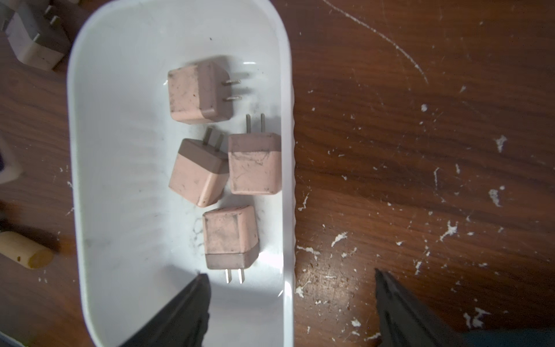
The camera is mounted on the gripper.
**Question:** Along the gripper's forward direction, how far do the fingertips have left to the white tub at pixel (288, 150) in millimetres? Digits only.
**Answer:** 38

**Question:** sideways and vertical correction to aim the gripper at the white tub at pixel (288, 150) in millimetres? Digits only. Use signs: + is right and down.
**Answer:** -1, -51

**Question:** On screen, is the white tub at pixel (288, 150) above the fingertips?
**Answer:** yes

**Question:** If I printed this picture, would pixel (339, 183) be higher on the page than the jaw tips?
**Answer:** yes

